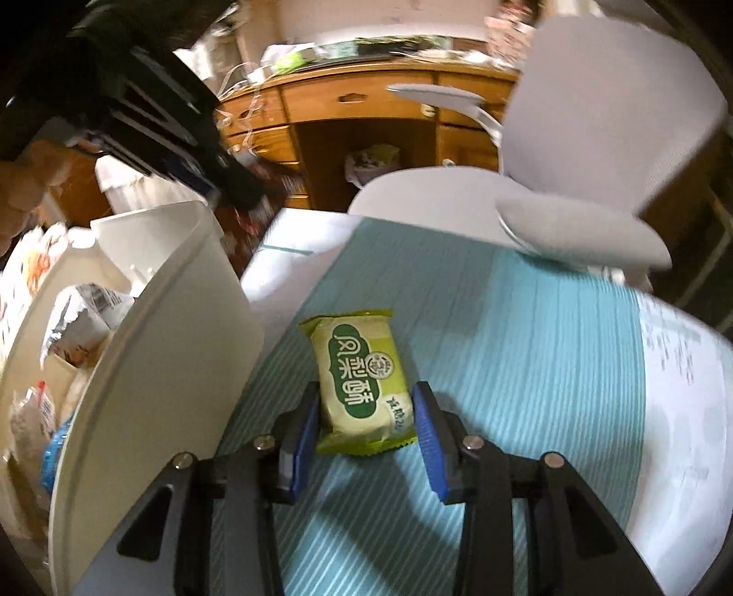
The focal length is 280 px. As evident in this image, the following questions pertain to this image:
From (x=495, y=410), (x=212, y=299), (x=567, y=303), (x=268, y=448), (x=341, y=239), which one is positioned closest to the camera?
(x=268, y=448)

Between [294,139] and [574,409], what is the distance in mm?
1044

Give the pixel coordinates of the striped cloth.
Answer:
(527, 349)

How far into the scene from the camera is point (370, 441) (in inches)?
4.29

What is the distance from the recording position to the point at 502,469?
2.46 inches

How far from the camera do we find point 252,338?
0.140 meters

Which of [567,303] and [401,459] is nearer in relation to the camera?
[401,459]

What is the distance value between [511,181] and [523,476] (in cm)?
70.3

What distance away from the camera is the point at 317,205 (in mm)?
1096

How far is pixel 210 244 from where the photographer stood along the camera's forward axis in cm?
9.4

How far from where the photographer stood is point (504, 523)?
0.144 feet

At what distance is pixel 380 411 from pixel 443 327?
6.8 centimetres

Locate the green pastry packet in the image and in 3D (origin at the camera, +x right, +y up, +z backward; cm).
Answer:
(360, 381), at (-0.4, -2.8, -11.7)

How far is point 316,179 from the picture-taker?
3.357 ft

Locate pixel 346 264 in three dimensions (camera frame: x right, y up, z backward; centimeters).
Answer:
(-1.6, 3.5, -19.2)

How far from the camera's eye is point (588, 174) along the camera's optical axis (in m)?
0.312

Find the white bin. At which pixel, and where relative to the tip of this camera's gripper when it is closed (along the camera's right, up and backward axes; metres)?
(151, 349), offset (-0.073, 0.025, 0.056)

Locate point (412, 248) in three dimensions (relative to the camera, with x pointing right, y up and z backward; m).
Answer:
(0.031, 0.047, -0.195)

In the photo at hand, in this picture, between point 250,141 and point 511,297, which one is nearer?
point 511,297

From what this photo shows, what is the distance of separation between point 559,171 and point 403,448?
54.8 cm
